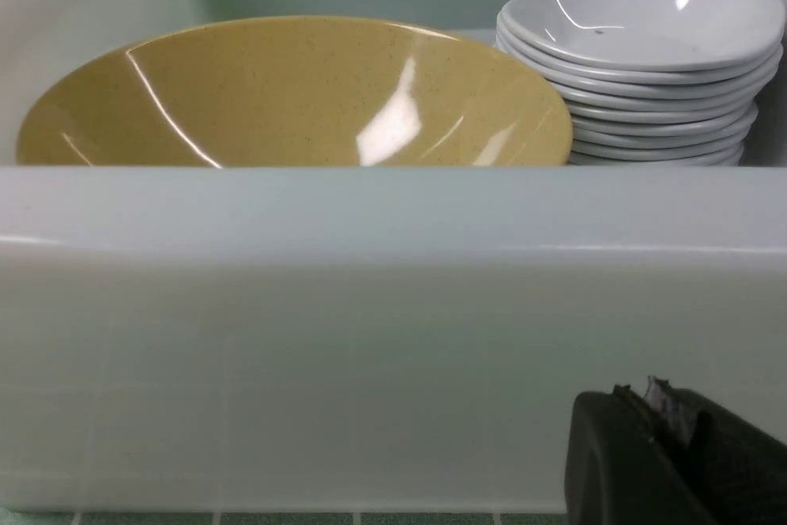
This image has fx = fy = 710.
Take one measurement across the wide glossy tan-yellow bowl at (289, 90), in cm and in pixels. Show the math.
Physical size ≈ 21.4 cm
Edge pixels: (45, 93), (553, 90)
Apparent size = sqrt((553 - 45)^2 + (93 - 90)^2) = 508 px
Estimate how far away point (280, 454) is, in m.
0.206
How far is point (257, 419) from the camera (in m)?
0.190
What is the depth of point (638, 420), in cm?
10.3
